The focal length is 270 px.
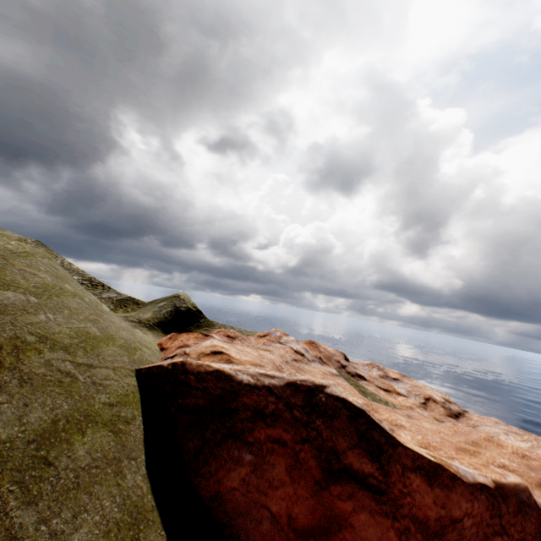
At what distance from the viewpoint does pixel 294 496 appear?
1094 centimetres

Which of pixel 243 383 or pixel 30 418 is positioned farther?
pixel 243 383

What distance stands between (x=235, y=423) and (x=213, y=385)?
1.96 metres

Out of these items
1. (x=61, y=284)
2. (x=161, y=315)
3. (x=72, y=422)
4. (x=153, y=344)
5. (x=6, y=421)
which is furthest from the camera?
(x=161, y=315)

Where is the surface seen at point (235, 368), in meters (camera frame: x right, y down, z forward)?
(-1.85, 5.15, 14.27)

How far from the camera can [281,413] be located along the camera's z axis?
41.5ft

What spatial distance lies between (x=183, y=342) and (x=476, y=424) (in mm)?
32221

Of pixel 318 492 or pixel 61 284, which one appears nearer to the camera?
pixel 318 492

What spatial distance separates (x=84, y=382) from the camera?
10906 millimetres

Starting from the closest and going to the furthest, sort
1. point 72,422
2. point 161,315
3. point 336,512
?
point 72,422 < point 336,512 < point 161,315

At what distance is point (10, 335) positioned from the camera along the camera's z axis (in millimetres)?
10242

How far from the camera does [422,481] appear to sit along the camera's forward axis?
11.4 metres

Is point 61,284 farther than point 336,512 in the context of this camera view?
Yes

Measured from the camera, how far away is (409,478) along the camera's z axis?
11422 millimetres

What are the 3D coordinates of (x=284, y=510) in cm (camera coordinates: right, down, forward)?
(55, 952, 1074)

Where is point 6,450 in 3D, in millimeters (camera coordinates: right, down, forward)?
(-7618, 5180, 7801)

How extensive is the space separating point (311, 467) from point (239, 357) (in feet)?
22.5

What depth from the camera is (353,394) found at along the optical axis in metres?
20.5

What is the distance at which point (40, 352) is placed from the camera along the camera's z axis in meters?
10.6

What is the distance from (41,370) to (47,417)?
1860 millimetres

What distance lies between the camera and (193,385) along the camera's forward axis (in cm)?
1277

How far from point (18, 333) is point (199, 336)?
1030 cm

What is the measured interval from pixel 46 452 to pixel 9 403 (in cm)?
198
